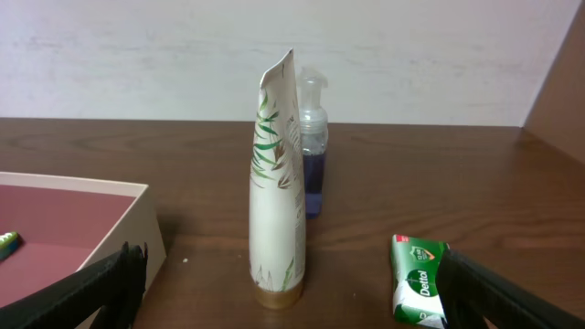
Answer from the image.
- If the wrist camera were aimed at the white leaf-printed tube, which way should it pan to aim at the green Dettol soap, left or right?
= right
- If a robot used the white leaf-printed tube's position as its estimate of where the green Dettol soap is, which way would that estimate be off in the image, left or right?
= left
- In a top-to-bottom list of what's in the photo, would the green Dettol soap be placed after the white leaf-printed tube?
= yes
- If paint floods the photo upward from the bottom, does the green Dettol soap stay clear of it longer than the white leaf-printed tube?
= no
